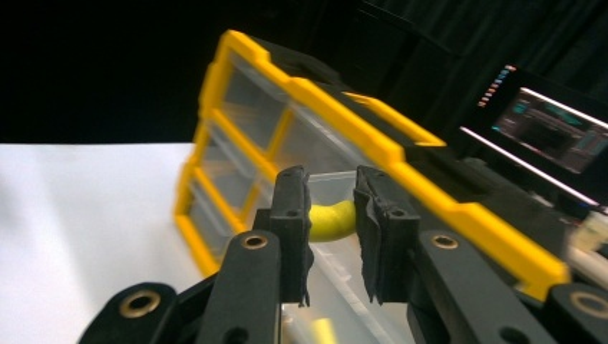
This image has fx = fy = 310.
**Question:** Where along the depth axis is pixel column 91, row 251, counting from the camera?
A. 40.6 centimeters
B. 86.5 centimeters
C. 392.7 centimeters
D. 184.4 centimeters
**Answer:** A

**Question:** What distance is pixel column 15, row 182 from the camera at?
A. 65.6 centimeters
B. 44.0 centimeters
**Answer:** B

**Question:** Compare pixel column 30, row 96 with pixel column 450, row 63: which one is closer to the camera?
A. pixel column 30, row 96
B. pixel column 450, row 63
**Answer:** A

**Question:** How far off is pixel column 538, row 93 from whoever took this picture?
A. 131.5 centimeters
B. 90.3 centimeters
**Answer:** A

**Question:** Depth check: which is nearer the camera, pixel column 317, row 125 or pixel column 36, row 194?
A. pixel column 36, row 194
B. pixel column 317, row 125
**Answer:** B

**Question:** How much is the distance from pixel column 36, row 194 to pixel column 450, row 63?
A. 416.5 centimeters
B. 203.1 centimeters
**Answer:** B

